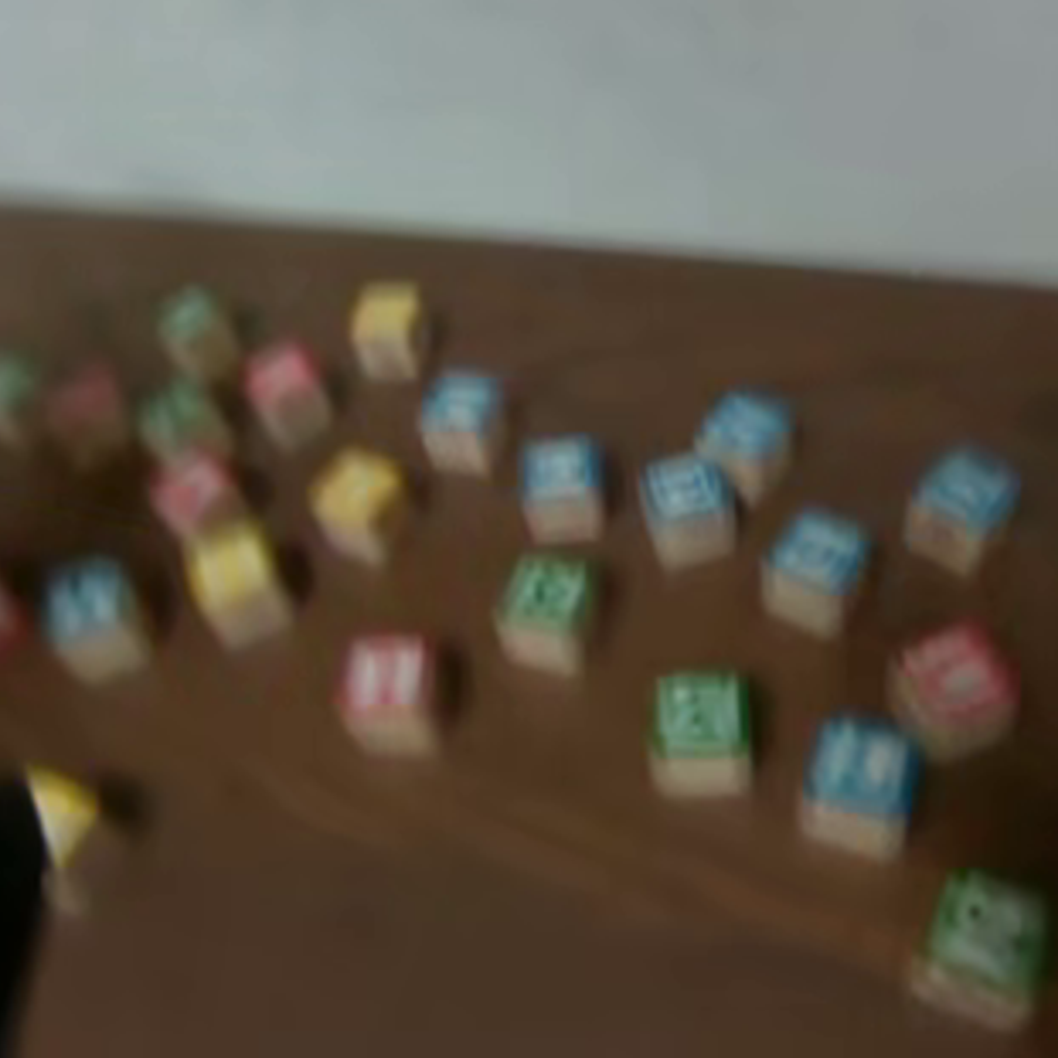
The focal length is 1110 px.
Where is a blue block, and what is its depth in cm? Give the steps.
Position in the image: (862, 780)
Edges: (814, 757), (918, 775)
Span in pixels = sqrt((918 - 814)^2 + (775 - 757)^2) = 106 px
Physical span: about 3.4 cm
Depth = focal length * physical span / span in pixels = 1110 * 3.4 / 106 = 35.6 cm
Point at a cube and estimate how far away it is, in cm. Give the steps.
Position in the image: (702, 705)
Edges: (700, 671), (700, 797)
Span in pixels = 797 - 671 = 126 px
Physical span: about 4.6 cm
Depth = focal length * physical span / span in pixels = 1110 * 4.6 / 126 = 40.5 cm
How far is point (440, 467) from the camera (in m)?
0.53
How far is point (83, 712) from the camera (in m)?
0.47
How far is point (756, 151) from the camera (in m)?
0.55
